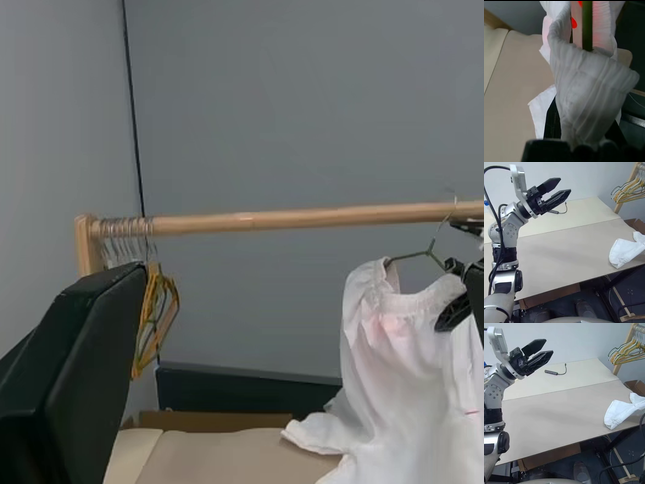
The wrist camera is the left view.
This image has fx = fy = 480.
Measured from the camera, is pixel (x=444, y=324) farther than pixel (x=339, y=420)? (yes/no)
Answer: no
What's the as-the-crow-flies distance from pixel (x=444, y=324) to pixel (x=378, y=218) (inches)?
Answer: 7.7 inches
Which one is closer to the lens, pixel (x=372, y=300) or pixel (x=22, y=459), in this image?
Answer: pixel (x=22, y=459)
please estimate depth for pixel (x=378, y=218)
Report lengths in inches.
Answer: 27.1 inches
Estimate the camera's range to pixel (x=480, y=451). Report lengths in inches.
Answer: 18.0 inches
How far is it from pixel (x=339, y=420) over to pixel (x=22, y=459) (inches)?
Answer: 27.0 inches
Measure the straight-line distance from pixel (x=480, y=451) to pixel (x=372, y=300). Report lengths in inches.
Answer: 8.7 inches
